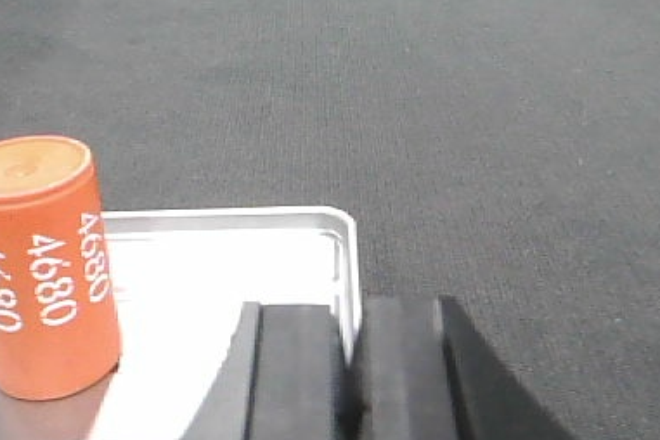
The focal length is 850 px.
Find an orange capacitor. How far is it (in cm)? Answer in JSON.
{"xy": [33, 265], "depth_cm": 27.4}
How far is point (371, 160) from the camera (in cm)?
46.2
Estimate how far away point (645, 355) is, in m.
0.317
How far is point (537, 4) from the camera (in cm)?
70.6
